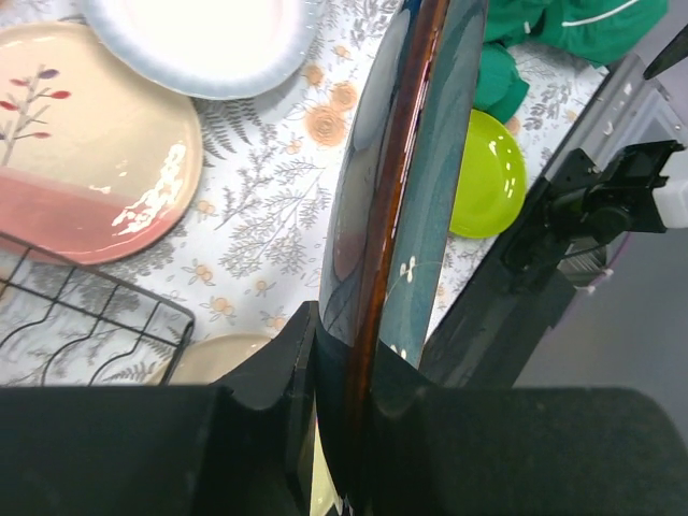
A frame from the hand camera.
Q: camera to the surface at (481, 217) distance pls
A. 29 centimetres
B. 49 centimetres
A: B
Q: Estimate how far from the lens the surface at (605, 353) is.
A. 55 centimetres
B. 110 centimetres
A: A
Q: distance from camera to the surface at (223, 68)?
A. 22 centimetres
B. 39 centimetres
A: B
